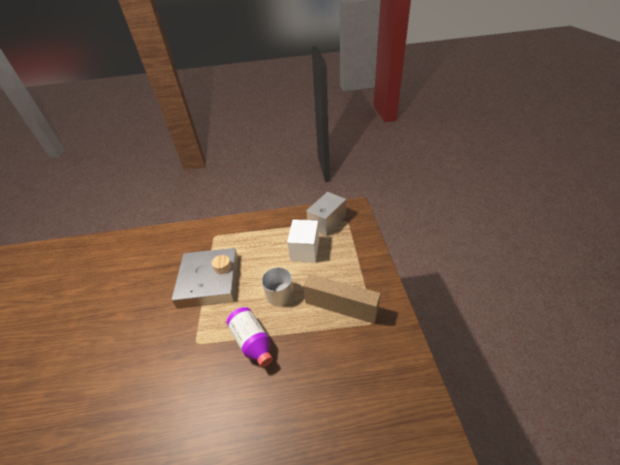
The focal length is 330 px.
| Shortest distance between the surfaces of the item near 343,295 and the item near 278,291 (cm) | 3.7 |
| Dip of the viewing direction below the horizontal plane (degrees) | 44 |
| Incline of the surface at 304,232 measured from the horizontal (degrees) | 0 |
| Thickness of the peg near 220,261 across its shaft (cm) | 4.7 |
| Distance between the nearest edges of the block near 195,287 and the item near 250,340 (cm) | 7.4 |
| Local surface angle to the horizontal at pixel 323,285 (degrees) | 2 |
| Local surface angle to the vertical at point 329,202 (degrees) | 90 |
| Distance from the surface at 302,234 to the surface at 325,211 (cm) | 13.9 |
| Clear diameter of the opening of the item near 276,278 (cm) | 7.5 |
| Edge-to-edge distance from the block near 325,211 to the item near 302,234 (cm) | 2.7 |
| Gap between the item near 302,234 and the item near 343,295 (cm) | 10.1 |
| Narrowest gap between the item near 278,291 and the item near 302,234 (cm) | 7.9 |
